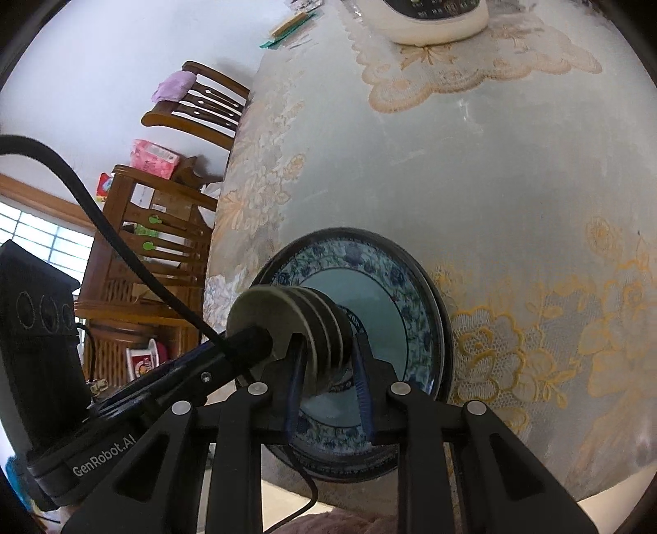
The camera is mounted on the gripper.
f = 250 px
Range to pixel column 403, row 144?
17.8cm.

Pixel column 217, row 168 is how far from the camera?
151.6cm.

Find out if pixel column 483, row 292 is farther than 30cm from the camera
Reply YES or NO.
NO.

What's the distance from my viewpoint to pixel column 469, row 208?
13.8cm.

